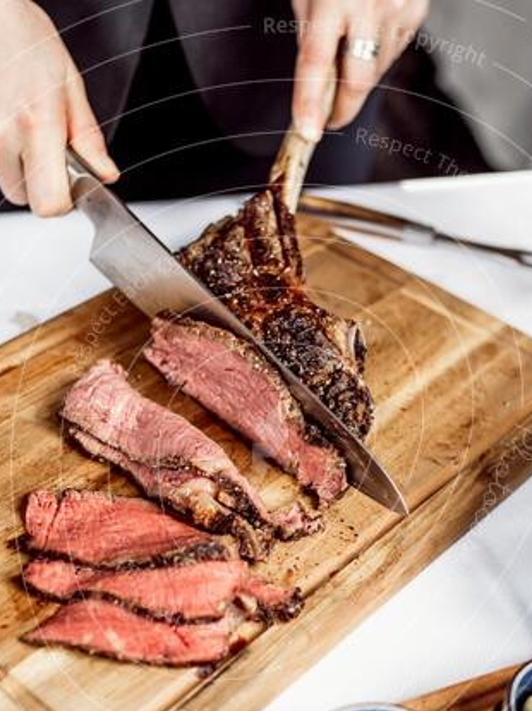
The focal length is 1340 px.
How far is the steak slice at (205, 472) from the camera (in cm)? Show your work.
Endpoints: (79, 376), (297, 537)
Actual size ≈ 16.3 cm
Size in pixels = √((297 - 79)² + (537 - 376)²) = 271 px
Distance = focal length × actual size / size in pixels = 1340 × 16.3 / 271 = 80.6 cm
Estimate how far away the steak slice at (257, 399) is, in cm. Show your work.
Endpoints: (151, 324), (347, 480)
Actual size ≈ 15.9 cm
Size in pixels = √((347 - 151)² + (480 - 324)²) = 251 px
Distance = focal length × actual size / size in pixels = 1340 × 15.9 / 251 = 84.9 cm
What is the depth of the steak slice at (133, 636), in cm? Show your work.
Endpoints: (40, 624), (234, 650)
Actual size ≈ 10.4 cm
Size in pixels = √((234 - 40)² + (650 - 624)²) = 196 px
Distance = focal length × actual size / size in pixels = 1340 × 10.4 / 196 = 71.1 cm
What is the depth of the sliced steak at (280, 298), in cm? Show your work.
Endpoints: (183, 245), (370, 431)
Actual size ≈ 17.4 cm
Size in pixels = √((370 - 183)² + (431 - 245)²) = 264 px
Distance = focal length × actual size / size in pixels = 1340 × 17.4 / 264 = 88.3 cm
